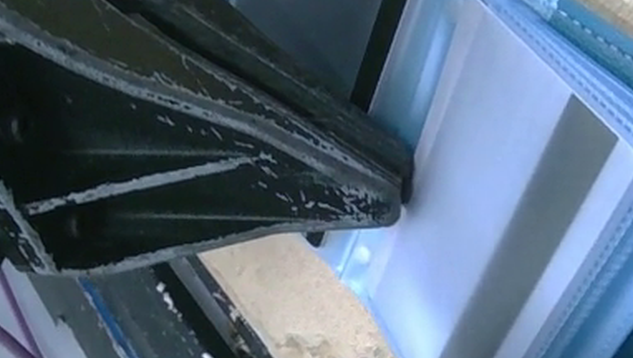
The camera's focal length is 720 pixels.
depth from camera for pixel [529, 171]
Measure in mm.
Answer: 133 millimetres
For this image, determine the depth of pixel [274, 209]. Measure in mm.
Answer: 167 millimetres
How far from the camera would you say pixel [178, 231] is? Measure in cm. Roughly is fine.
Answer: 17 centimetres
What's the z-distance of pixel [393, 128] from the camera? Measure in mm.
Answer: 169 millimetres
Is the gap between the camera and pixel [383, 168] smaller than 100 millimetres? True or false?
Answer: false
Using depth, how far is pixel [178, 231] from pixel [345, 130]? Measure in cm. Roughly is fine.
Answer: 5 centimetres
